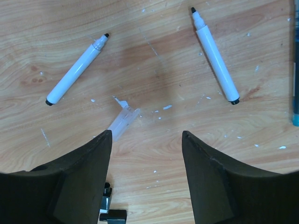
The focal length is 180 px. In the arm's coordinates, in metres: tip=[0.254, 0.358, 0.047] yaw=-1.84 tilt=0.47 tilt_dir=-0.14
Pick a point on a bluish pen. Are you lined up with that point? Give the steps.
Bluish pen: at (296, 70)
Spot straight below the gripper: (143, 119)
Gap right in the picture ≈ 0.126 m
Gap up in the picture ≈ 0.050 m
Picture right, in the arm's axes = (cos(yaw), sin(yaw)) = (cos(-1.84), sin(-1.84)) = (-0.266, -0.964)
Picture up, in the arm's axes = (-sin(yaw), cos(yaw)) = (0.964, -0.266)
Move = gap right × picture right + gap up × picture up = 0.126 × (-0.266, -0.964) + 0.050 × (0.964, -0.266) = (0.015, -0.135) m
New position = tip + move = (0.254, 0.358) + (0.015, -0.135) = (0.269, 0.223) m
Distance to move = √(0.015² + (-0.135)²) = 0.136 m
Lined up (within 0.02 m)? 0.136 ≥ 0.02, so no
